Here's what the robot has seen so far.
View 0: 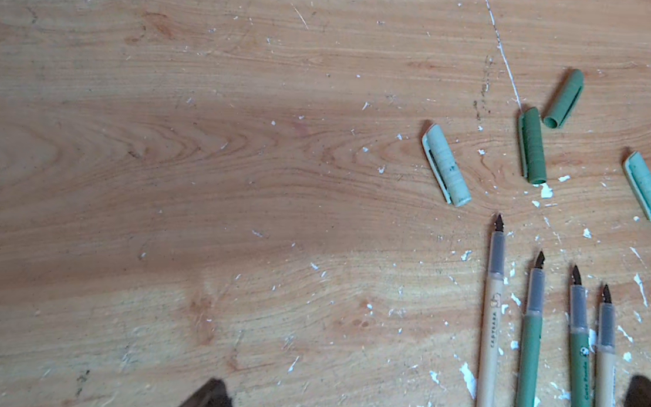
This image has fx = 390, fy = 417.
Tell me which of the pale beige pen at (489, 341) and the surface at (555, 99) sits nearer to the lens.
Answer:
The pale beige pen at (489, 341)
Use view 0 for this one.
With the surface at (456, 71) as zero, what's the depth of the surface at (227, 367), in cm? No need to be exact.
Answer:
-5 centimetres
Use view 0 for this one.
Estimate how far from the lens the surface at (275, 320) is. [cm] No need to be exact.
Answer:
25 centimetres
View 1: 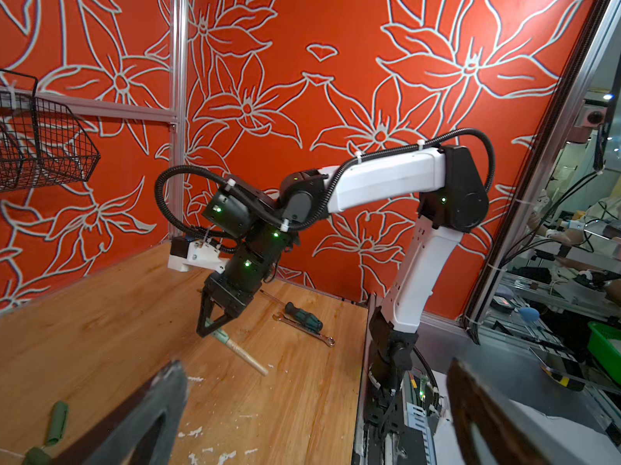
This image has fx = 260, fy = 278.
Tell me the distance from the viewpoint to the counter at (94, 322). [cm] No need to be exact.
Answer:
55 centimetres
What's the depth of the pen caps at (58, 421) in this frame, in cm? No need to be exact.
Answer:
38 centimetres
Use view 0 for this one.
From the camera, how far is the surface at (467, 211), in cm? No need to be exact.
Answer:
27 centimetres
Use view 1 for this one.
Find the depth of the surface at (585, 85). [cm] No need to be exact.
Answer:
55 centimetres
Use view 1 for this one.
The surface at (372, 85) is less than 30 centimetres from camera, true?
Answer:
No
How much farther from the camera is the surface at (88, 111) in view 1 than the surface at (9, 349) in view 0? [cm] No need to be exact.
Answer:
34 centimetres
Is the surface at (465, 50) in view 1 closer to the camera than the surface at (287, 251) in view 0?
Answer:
No
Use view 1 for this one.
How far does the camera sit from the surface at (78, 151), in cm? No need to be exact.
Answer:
60 centimetres
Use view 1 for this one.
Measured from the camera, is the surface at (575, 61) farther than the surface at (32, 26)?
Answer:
Yes
